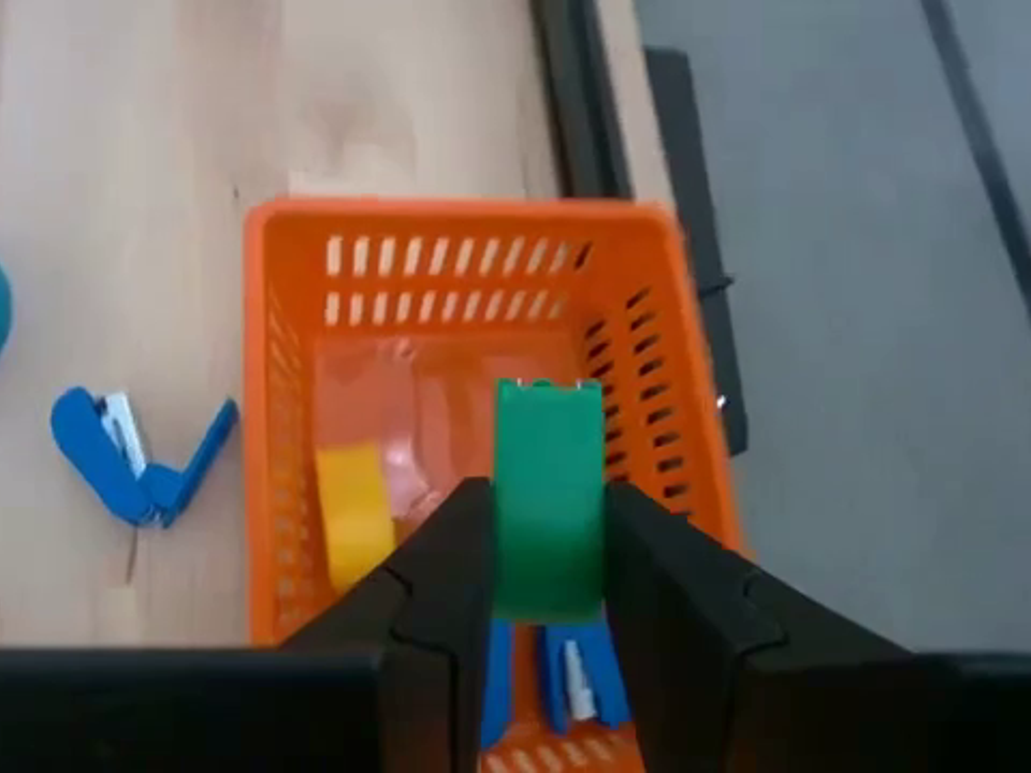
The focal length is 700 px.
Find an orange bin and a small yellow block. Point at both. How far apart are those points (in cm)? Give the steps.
Orange bin: at (527, 288), depth: about 21.1 cm
Small yellow block: at (355, 501), depth: about 18.4 cm
Offset in the image plane: about 7.6 cm
Depth offset = 21.1 - 18.4 = 2.7 cm
Distance = sqrt(offset in the image plane^2 + depth offset^2) = sqrt(7.6^2 + 2.7^2) = 8.1 cm
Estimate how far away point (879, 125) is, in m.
1.52
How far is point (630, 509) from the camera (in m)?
0.09
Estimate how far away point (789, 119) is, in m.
1.46
